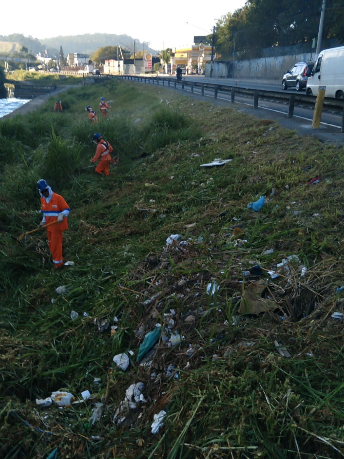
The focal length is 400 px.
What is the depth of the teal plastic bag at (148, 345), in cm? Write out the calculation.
Endpoints: (160, 327), (136, 361)
Physical size ≈ 38.9 cm
Size in pixels = √((160 − 136)² + (361 − 327)²) = 42 px
Distance = focal length × physical size / size in pixels = 400 × 38.9 / 42 = 370.5 cm
